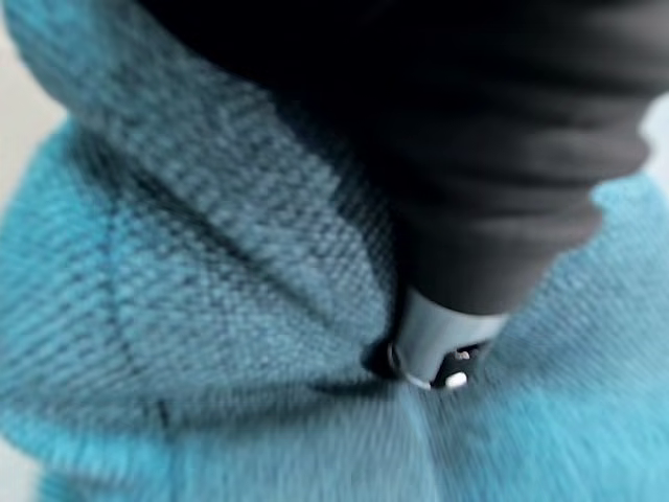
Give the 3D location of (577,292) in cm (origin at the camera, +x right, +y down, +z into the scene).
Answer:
(6.9, 1.0, 9.3)

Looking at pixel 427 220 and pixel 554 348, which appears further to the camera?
pixel 554 348

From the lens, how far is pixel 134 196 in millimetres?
72

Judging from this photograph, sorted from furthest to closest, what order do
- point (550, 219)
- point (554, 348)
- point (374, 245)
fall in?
point (554, 348)
point (374, 245)
point (550, 219)

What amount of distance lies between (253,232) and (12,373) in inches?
2.71

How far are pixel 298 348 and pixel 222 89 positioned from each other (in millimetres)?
71

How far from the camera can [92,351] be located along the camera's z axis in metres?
0.080

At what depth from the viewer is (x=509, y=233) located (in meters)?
0.062

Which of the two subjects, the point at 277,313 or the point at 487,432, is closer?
the point at 277,313

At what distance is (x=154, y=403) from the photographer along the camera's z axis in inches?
3.93

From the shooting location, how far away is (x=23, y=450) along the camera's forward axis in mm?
88

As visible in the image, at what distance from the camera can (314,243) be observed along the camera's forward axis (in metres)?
0.082

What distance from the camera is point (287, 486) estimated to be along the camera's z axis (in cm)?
10.0

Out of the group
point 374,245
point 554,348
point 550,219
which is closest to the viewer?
point 550,219

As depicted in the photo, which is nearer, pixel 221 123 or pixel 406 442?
pixel 221 123

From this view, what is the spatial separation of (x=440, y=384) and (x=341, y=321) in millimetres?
40

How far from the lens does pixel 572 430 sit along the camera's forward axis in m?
0.097

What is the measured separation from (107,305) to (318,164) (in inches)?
2.46

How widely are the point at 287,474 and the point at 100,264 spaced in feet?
0.270

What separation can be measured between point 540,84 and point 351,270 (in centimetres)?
5.5

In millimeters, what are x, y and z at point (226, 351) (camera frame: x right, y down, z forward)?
(-33, 26, 90)

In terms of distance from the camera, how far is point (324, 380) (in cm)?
10.9

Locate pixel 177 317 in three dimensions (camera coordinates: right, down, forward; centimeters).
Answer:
(-4.3, 1.5, 8.3)
